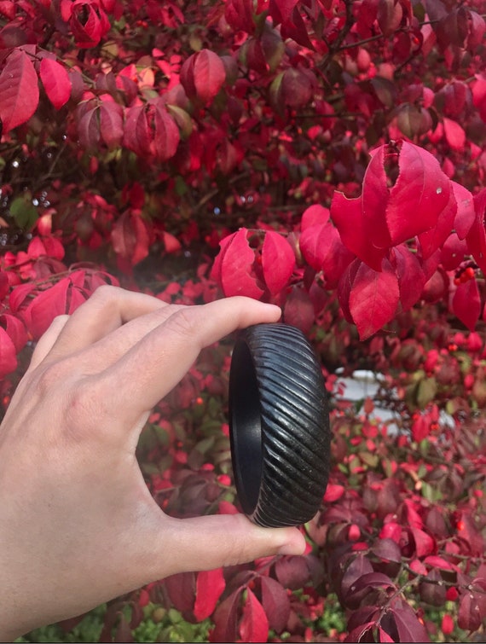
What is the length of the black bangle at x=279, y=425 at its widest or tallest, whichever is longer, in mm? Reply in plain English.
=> Lengthwise, the black bangle at x=279, y=425 comes in at around 87 millimeters.
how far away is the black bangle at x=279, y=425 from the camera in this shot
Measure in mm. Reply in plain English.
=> By my estimate, the black bangle at x=279, y=425 is 284 millimeters from the camera.
